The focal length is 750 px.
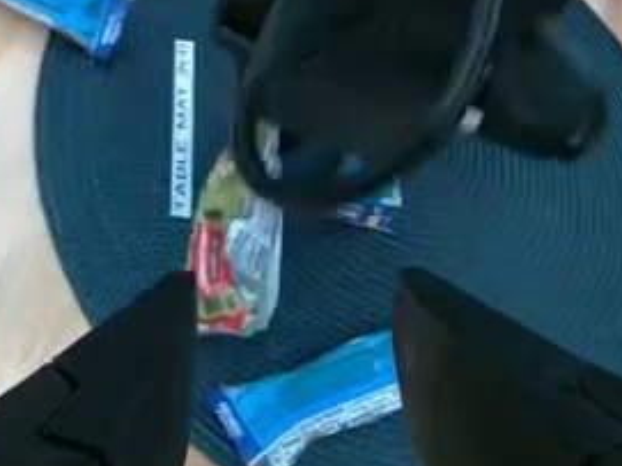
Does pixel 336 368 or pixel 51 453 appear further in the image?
pixel 336 368

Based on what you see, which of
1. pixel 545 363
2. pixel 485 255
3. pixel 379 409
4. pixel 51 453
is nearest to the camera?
pixel 51 453

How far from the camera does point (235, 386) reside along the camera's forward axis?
310mm

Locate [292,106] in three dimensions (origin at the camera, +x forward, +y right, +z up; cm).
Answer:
(21.7, -0.6, 3.7)

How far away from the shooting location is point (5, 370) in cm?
28.4

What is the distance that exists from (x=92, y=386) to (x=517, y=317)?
339 millimetres

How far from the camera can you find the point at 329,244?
36.1 centimetres

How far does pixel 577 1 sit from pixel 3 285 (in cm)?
40.6

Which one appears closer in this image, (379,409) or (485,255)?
(379,409)

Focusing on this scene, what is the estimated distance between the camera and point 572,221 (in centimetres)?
42.3

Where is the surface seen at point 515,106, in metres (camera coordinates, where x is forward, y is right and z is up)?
(0.273, 0.072, 0.046)

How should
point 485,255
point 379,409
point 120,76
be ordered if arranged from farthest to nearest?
point 485,255, point 120,76, point 379,409

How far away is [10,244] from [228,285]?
0.094 meters

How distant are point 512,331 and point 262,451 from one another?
0.228 meters

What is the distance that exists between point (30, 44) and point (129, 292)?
0.133 meters

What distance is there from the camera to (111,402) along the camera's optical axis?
67 millimetres

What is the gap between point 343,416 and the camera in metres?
0.311

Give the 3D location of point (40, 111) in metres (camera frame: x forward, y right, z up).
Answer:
(0.331, -0.126, 0.056)

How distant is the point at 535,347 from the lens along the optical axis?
83mm

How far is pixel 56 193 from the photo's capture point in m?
0.319

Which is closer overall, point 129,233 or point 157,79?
point 129,233

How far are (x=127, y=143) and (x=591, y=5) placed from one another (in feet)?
1.116

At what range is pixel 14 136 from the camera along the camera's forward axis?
322 mm
